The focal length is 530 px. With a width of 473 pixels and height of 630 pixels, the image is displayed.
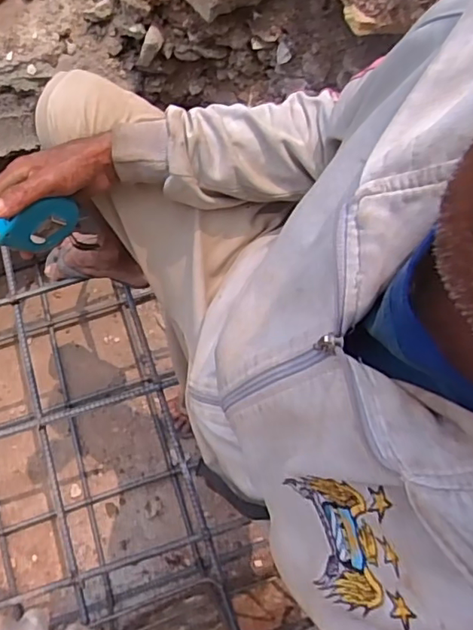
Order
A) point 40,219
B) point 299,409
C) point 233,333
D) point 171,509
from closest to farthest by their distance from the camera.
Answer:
point 299,409 → point 233,333 → point 40,219 → point 171,509

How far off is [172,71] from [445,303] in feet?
3.04

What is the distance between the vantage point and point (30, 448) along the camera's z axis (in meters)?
1.40

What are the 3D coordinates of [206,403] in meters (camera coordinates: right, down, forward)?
(-0.035, 0.080, 0.542)

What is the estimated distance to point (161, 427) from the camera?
57.65 inches

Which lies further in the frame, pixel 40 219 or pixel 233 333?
pixel 40 219

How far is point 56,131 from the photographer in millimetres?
508

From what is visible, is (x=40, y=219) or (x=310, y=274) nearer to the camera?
(x=310, y=274)

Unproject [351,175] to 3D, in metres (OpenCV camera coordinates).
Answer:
(0.065, -0.086, 0.325)

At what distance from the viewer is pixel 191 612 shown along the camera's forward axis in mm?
1241

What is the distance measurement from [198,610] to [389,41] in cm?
118.4

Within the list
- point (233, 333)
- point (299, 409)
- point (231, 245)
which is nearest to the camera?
point (299, 409)

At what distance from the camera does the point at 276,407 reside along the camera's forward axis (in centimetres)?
33.9

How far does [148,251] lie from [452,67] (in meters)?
0.42

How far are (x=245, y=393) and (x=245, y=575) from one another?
118.8 centimetres

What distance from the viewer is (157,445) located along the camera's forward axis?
4.782ft

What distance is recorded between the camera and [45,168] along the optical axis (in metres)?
0.45

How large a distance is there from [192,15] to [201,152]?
1.801 feet

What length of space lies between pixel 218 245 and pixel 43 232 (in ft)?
0.64

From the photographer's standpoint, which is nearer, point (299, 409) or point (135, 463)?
point (299, 409)

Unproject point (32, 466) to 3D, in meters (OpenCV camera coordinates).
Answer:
(-0.545, 0.388, 1.394)

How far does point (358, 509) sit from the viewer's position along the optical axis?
11.22 inches

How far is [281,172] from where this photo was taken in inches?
20.11
